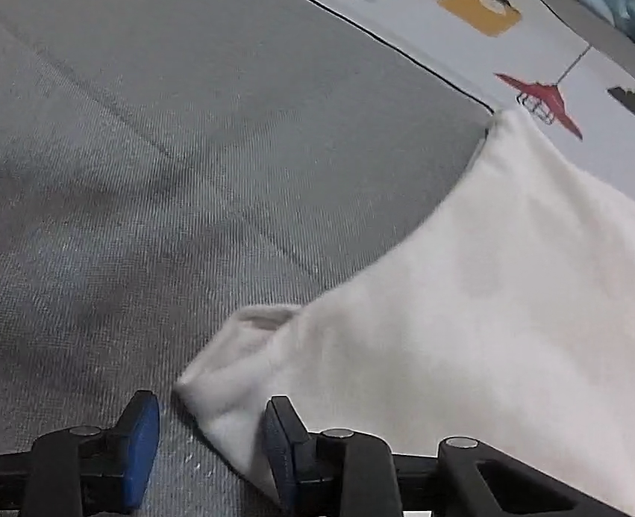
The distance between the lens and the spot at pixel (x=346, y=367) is 16.5 cm.
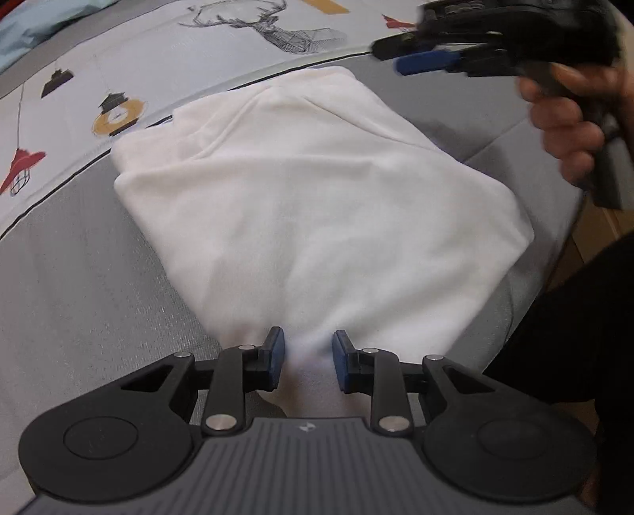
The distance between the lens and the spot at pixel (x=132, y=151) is 17.8 cm.
